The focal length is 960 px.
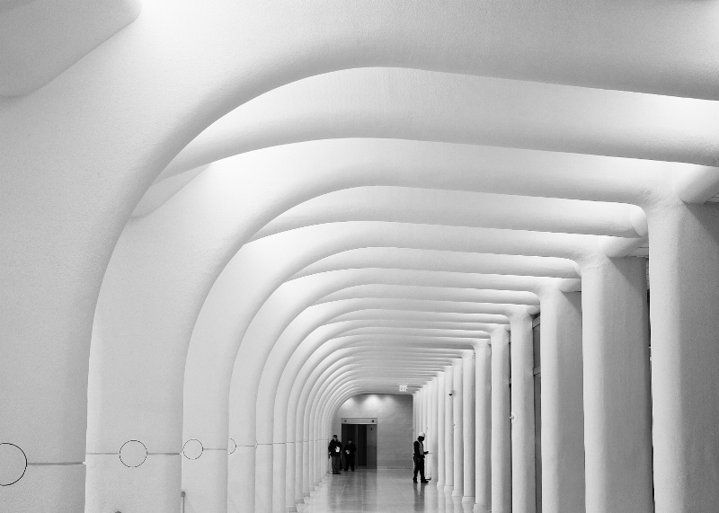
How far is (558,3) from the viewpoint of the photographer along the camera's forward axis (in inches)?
265

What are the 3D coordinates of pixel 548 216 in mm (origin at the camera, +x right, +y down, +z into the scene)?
(2423, -506, 12344)

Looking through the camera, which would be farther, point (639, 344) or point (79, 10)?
point (639, 344)

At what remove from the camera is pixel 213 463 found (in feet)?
38.2

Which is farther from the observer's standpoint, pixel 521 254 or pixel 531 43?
pixel 521 254

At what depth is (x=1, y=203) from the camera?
5750 millimetres

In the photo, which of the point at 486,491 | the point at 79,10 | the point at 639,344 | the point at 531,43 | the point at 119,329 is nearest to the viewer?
the point at 79,10

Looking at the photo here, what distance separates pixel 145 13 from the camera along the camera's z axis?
6.24 metres

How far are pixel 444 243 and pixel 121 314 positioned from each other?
566 centimetres

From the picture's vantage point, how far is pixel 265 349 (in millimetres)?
16031

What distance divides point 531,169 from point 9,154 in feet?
20.0

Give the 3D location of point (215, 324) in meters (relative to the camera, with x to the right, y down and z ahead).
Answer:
(-1.90, 0.90, 12.67)

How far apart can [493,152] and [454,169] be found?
20.2 inches

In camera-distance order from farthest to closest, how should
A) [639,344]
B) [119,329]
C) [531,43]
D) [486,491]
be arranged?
[486,491], [639,344], [119,329], [531,43]

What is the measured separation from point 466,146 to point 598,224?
2.73m

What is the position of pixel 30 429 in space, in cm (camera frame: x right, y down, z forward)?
(-188, 99, 551)

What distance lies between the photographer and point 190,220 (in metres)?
10.0

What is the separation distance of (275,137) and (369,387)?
42354mm

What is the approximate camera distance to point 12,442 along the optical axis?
17.9ft

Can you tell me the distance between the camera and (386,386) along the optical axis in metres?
49.4

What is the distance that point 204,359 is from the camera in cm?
1241

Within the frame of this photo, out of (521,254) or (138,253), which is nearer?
(138,253)

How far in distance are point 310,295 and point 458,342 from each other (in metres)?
10.2
